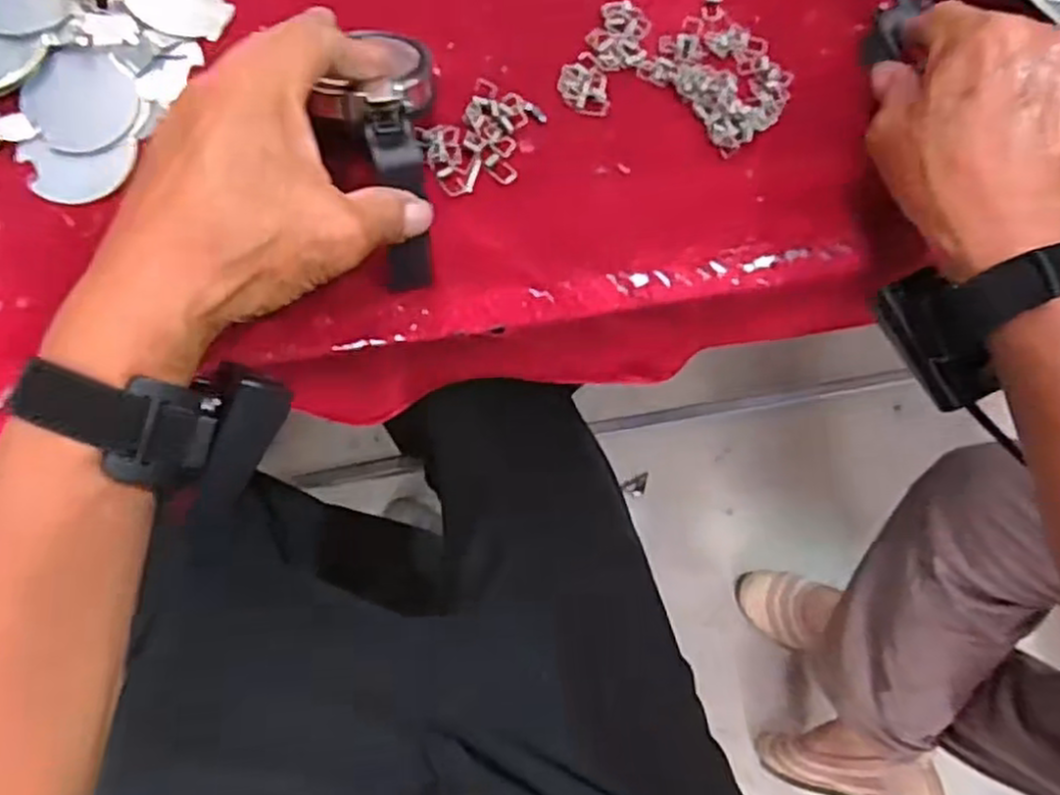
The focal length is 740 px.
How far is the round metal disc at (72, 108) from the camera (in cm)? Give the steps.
Opposite edges: (18, 101), (141, 101)
Physical size ≈ 6.0 cm
Size in the image = 141 - 18 = 123 px
Depth = focal length × physical size / size in the image = 740 × 6.0 / 123 = 36.1 cm
